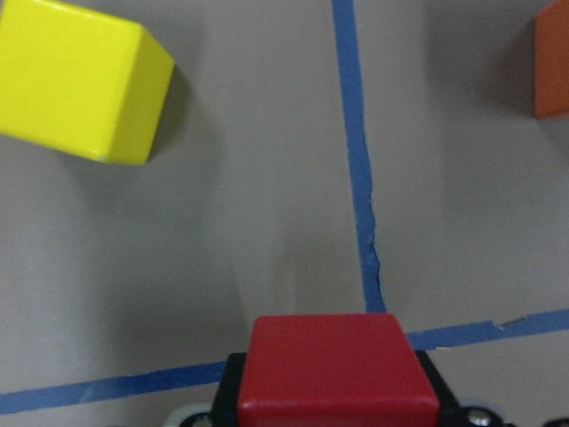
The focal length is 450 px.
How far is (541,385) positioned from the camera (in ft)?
0.679

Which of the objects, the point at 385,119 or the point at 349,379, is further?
the point at 385,119

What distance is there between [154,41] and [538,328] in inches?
8.09

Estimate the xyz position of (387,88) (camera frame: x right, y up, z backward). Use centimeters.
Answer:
(4.5, 5.4, -19.6)

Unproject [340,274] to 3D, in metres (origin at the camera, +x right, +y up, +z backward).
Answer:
(0.025, -0.028, -0.202)

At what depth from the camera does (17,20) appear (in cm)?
14.5

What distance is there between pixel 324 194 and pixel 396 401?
0.105 metres

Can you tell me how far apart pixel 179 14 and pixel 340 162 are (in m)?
0.094

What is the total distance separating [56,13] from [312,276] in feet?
0.455

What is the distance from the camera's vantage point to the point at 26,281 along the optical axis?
0.664 ft

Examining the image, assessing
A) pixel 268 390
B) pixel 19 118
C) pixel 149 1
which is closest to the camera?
pixel 268 390

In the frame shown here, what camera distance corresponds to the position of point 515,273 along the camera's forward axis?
7.98 inches

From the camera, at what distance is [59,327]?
0.204 metres

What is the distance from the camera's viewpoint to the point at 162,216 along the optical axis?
0.200 m

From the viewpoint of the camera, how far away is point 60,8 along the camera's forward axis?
145 millimetres

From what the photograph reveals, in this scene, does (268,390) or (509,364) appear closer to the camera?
(268,390)

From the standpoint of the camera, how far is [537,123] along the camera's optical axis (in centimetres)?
19.7

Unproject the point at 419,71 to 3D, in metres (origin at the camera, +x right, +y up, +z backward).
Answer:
(0.059, 0.062, -0.195)

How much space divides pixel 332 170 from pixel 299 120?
0.027 m

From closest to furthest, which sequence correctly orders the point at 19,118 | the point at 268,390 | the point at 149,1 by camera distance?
the point at 268,390 < the point at 19,118 < the point at 149,1

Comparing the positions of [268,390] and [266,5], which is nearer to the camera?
[268,390]

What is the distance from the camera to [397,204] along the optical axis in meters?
0.200

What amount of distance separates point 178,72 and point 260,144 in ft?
0.153
